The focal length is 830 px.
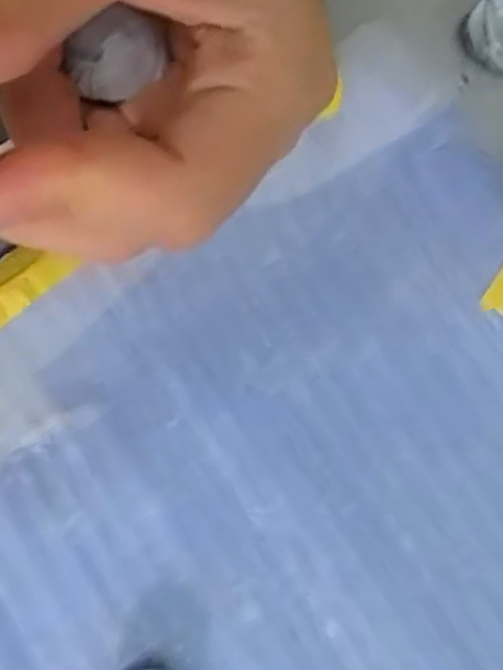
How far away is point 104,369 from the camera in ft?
0.75

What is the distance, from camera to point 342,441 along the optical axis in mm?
231

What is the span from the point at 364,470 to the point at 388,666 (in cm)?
5.1

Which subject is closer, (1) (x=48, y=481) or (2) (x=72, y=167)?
(2) (x=72, y=167)

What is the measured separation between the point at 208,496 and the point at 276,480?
19 mm

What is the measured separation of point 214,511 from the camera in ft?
0.73

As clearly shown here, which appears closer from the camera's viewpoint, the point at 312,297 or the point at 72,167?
the point at 72,167

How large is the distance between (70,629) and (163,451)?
0.05m

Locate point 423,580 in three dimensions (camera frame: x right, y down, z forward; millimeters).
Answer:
(46, 66, 223)

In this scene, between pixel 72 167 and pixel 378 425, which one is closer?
pixel 72 167

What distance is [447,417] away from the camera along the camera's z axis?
23.1cm

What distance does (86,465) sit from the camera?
22.5cm

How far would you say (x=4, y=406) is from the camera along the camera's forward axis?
22.0 cm

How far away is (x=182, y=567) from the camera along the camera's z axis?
21.9 cm

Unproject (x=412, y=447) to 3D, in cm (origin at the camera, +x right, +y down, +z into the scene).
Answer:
(4.4, 3.1, 23.0)

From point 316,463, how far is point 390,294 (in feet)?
0.17

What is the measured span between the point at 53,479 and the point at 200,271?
7.0 centimetres

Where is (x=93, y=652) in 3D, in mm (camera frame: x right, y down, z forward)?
(-42, 84, 214)

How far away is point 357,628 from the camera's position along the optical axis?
0.22 metres

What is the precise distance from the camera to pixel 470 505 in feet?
0.75

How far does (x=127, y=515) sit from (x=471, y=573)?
0.307 feet
